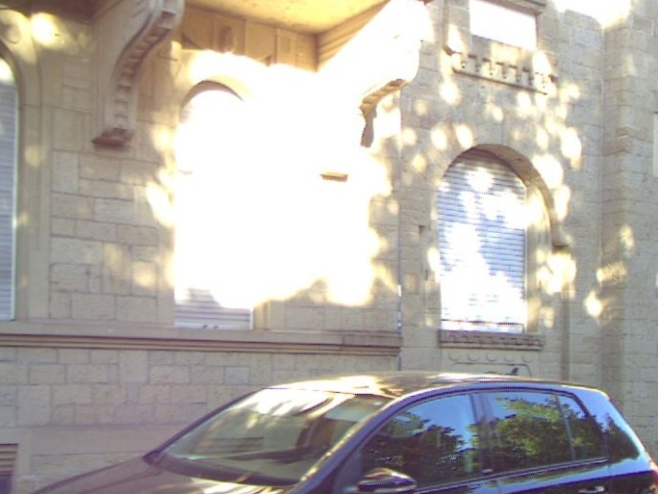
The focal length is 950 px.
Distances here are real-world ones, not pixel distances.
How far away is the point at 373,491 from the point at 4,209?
421cm

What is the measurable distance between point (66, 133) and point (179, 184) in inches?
46.1

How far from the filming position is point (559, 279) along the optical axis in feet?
37.6

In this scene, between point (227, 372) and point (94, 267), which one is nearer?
point (94, 267)

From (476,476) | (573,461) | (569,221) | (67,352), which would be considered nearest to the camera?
(476,476)

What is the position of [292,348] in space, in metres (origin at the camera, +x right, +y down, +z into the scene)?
(-0.33, 0.87, 8.48)

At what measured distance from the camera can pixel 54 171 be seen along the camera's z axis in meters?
7.21

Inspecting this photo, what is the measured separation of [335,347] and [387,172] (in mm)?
1733

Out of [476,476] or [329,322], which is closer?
[476,476]

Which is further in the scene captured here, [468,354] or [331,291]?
[468,354]

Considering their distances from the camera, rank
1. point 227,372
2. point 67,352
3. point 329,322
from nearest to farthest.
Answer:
point 67,352
point 227,372
point 329,322

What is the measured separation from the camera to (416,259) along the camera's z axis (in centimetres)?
1014

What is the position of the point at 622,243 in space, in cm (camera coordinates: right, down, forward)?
(333, -1, 1162)

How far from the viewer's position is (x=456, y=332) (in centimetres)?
1031

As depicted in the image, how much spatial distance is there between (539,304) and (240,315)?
13.7 feet

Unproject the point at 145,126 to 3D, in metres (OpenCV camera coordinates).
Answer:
(-1.51, -0.94, 7.72)

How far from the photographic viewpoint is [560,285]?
37.5 feet

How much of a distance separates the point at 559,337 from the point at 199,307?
16.2 ft

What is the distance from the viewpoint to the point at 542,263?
1135 centimetres

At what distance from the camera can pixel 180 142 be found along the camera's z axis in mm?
8254

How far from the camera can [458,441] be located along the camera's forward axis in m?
5.04

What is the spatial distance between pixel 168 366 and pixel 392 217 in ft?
9.57

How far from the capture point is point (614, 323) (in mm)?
11502
